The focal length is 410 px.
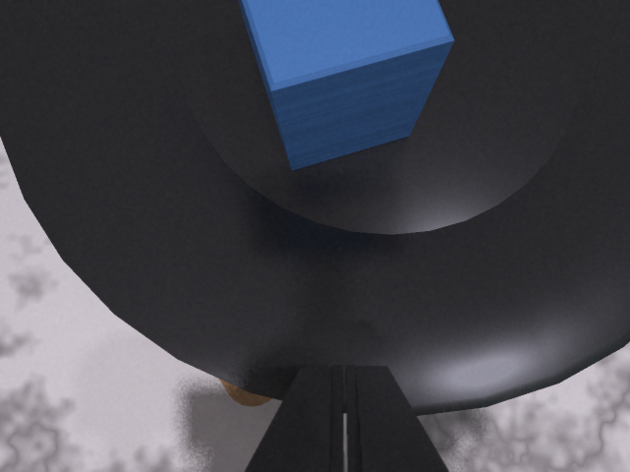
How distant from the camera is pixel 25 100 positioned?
13.6cm

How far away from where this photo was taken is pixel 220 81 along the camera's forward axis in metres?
0.15

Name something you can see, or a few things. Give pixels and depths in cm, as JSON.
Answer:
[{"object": "plate", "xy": [405, 238], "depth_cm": 13.7}, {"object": "block", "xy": [346, 70], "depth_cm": 9.1}]

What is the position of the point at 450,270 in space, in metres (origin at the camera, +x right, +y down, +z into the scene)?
(0.044, 0.011, 0.130)

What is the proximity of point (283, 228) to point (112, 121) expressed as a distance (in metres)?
0.07

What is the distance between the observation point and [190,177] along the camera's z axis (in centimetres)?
13.9

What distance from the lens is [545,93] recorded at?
0.14 meters

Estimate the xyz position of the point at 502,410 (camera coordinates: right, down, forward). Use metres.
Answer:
(0.062, 0.058, 0.130)

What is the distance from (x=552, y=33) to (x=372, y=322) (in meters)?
0.13

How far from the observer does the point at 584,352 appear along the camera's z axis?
0.12m

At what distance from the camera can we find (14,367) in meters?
0.14

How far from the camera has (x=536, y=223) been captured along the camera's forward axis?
13.3 centimetres

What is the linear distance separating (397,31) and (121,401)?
0.442 ft

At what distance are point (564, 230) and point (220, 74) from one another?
0.13m

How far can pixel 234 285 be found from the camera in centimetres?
12.8
